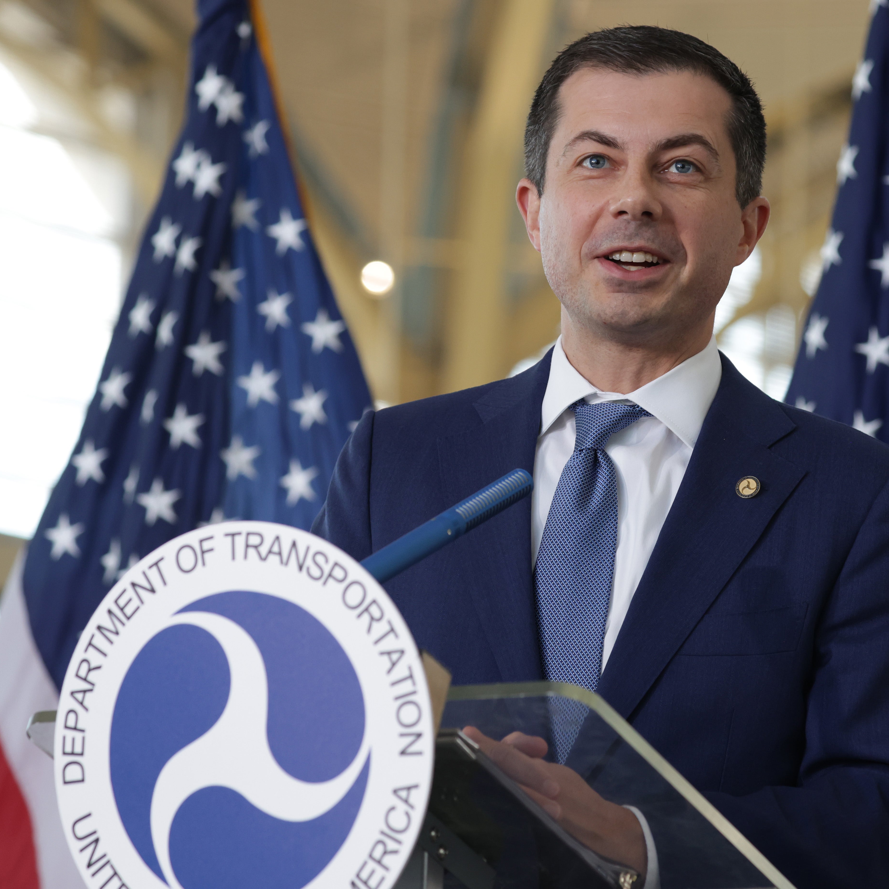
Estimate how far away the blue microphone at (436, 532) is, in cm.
316.4
